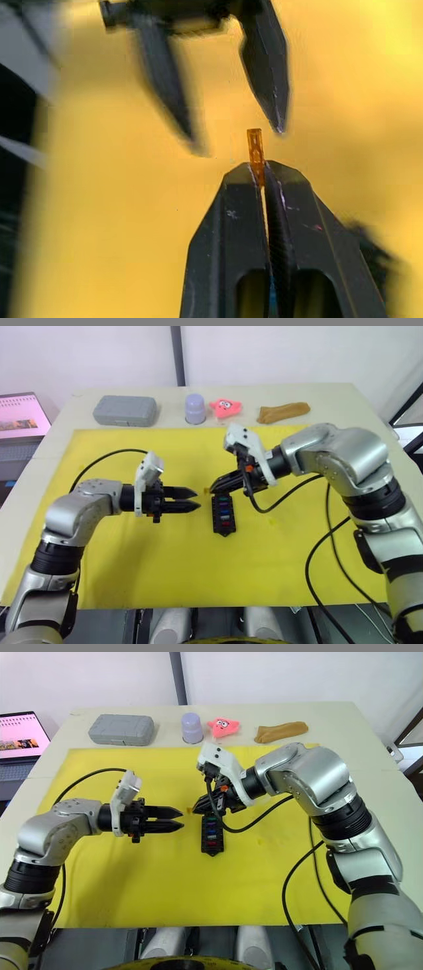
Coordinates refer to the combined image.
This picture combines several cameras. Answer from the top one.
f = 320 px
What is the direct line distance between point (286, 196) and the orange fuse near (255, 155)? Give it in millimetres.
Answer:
34 mm.
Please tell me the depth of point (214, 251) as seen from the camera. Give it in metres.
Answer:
0.063 m.
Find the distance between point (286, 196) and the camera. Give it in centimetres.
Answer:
7.3 cm.
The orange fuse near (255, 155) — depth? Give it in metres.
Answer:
0.105 m.
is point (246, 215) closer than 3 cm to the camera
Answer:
No.
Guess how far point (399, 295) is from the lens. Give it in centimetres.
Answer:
15.8 cm.
